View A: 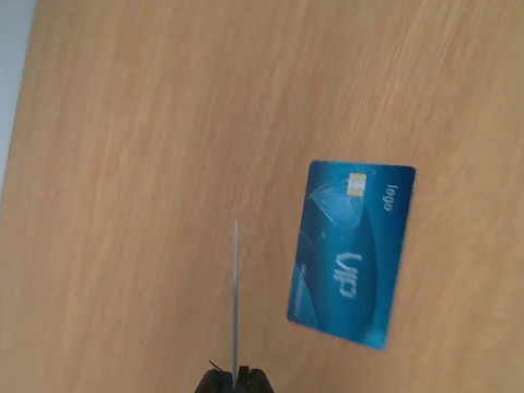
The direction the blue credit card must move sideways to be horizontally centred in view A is left.
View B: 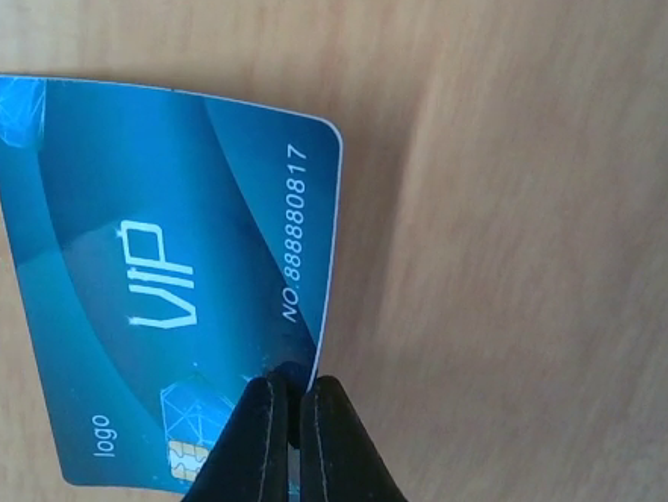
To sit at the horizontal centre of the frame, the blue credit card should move right.
